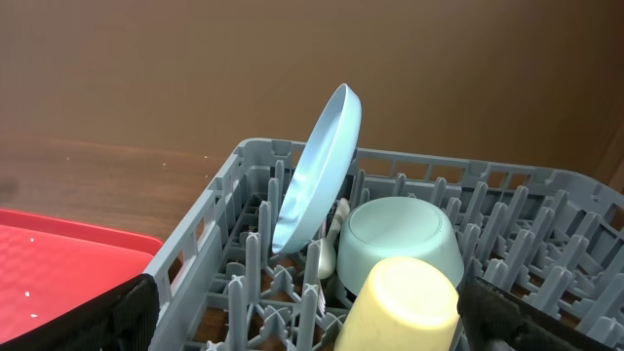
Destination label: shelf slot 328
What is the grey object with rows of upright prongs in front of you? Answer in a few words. A dish rack
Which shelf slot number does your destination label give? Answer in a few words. Shelf slot 328
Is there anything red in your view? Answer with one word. Yes
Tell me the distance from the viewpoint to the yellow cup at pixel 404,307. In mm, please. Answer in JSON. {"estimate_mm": 180}
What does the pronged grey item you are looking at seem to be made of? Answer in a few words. Plastic
